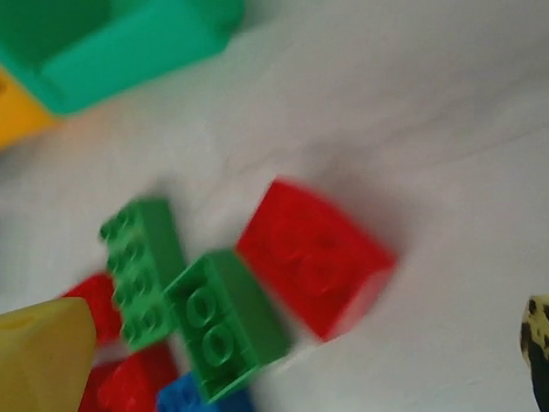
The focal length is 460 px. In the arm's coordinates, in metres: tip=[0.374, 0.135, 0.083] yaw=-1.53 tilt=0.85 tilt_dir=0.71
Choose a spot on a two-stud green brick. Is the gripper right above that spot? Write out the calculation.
Two-stud green brick: at (212, 301)
Spot straight below the gripper: (431, 283)
Offset right in the picture ≈ -0.080 m
Offset up in the picture ≈ -0.010 m
Picture right, in the arm's axes = (cos(yaw), sin(yaw)) = (cos(-1.53), sin(-1.53)) = (0.041, -0.999)
Picture up, in the arm's axes = (-sin(yaw), cos(yaw)) = (0.999, 0.041)
Move = offset right · picture right + offset up · picture up = -0.080 · (0.041, -0.999) + (-0.010) · (0.999, 0.041) = (-0.013, 0.080) m
Goal = tip + move = (0.374, 0.135) + (-0.013, 0.080) = (0.361, 0.215) m
Length of the move = √((-0.013)² + 0.080²) = 0.081 m
Lined up (within 0.02 m)? 0.081 ≥ 0.02, so no
